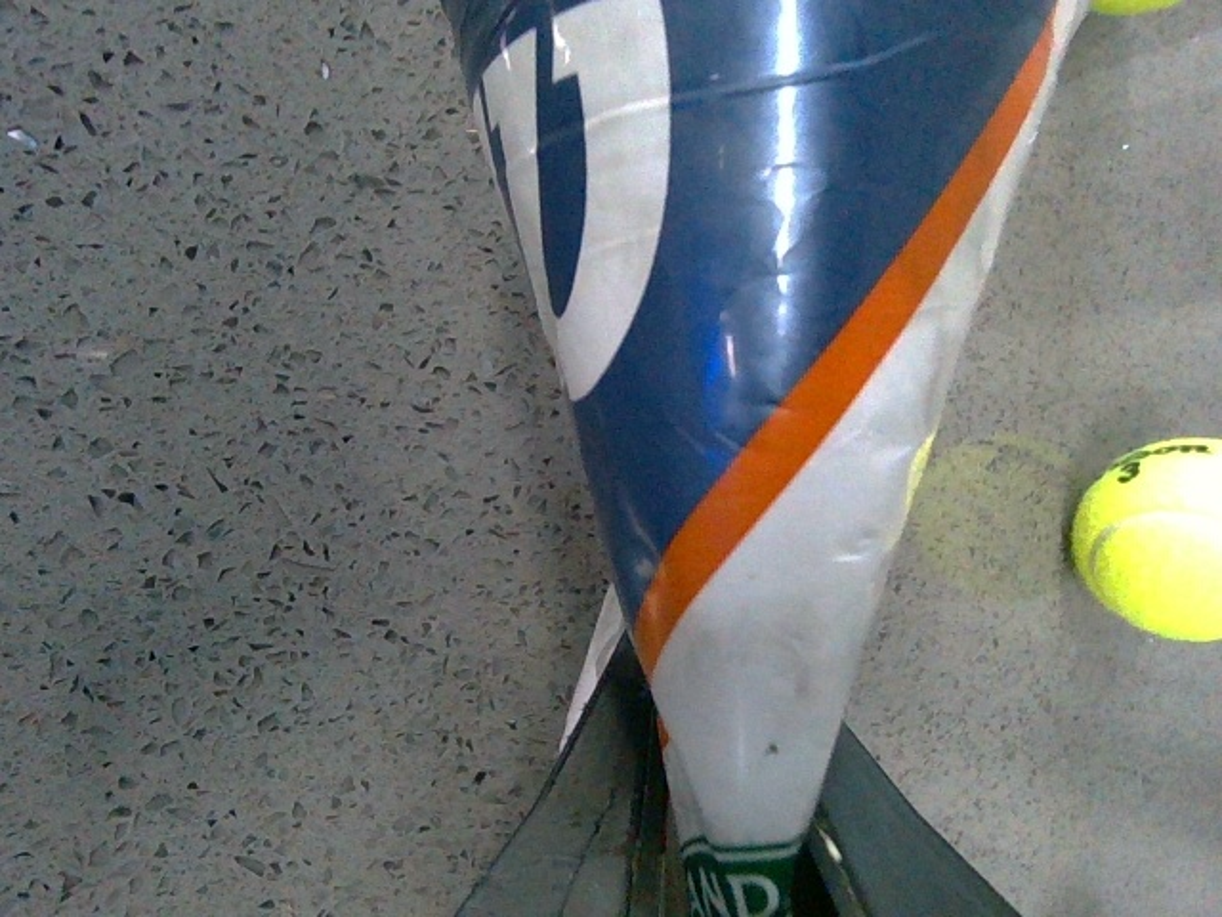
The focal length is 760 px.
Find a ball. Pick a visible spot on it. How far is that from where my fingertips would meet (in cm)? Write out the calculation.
Where the fingertips would meet: pixel (671, 638), depth ≈ 10.0 cm
Ball: pixel (1148, 520), depth ≈ 23.6 cm
Ahead = object depth − fingertip depth = 23.6 − 10.0 = 13.6 cm
Right of the fingertips ≈ 16.0 cm
Down from the fingertips ≈ -0.6 cm
Straight-line distance = √(ahead² + right² + down²) = √(13.6² + 16.0² + (-0.6)²) = 21.0 cm
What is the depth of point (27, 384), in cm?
10.7
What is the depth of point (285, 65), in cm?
12.2
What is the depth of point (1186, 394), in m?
0.32
